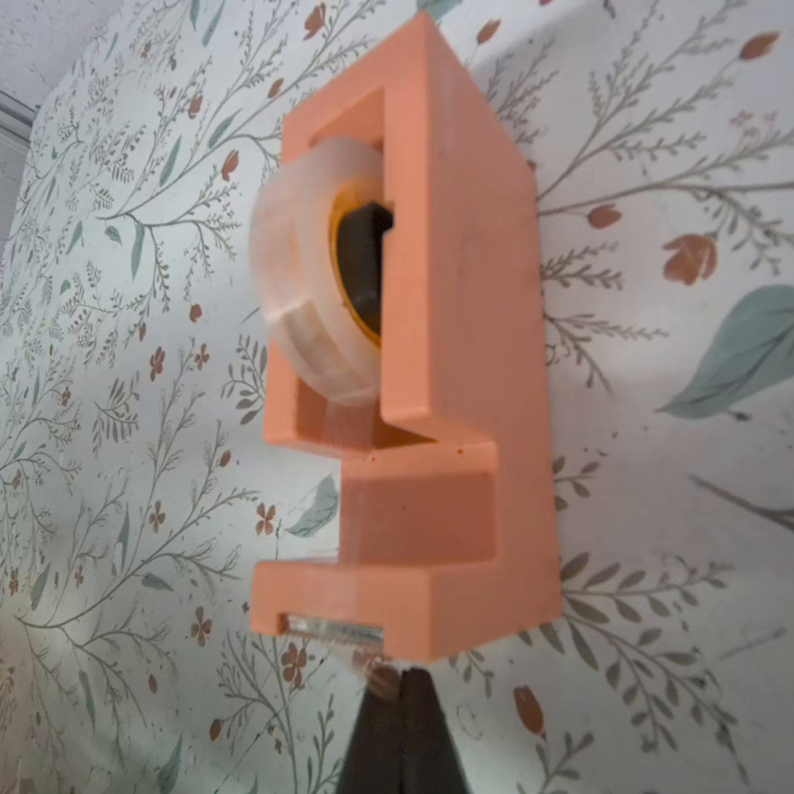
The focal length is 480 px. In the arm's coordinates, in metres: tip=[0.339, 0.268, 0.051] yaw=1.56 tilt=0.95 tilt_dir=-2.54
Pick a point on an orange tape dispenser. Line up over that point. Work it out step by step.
Orange tape dispenser: at (394, 211)
Going straight down, the gripper lands at: (493, 671)
Error right in the image ≈ 0.015 m, after correcting for the viewing angle (in raw pixels, the point is left of the landing spot)
Error up in the image ≈ 0.083 m
Image right, in the arm's axes = (cos(yaw), sin(yaw)) = (cos(1.56), sin(1.56)) = (0.011, 1.000)
Image up, in the arm's axes = (-sin(yaw), cos(yaw)) = (-1.000, 0.011)
Move = error right × image right + error up × image up = 0.015 × (0.011, 1.000) + 0.083 × (-1.000, 0.011) = (-0.083, 0.016) m
New position = tip + move = (0.339, 0.268) + (-0.083, 0.016) = (0.256, 0.284) m
Length of the move = √((-0.083)² + 0.016²) = 0.085 m
Already lined up (within 0.02 m)? 0.085 ≥ 0.02, so no
